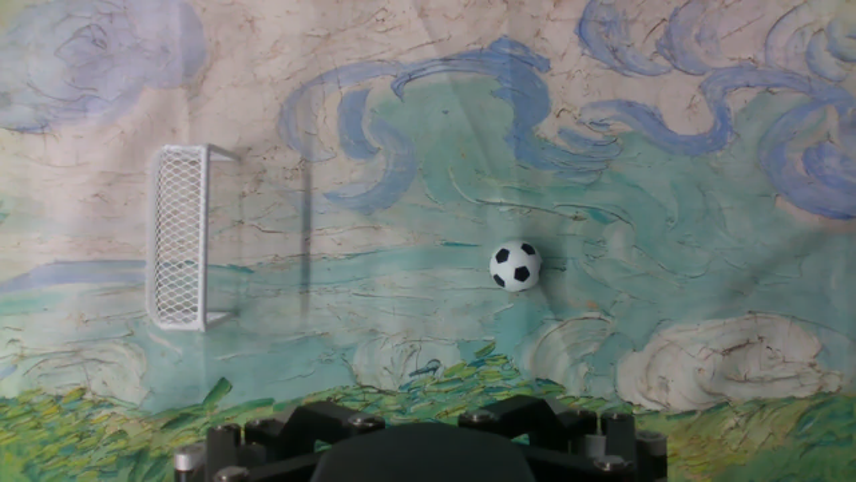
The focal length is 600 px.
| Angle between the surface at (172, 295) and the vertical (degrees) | 89° |
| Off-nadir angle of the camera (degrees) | 1° |
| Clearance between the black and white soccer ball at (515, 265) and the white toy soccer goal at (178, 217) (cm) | 17.5 cm |
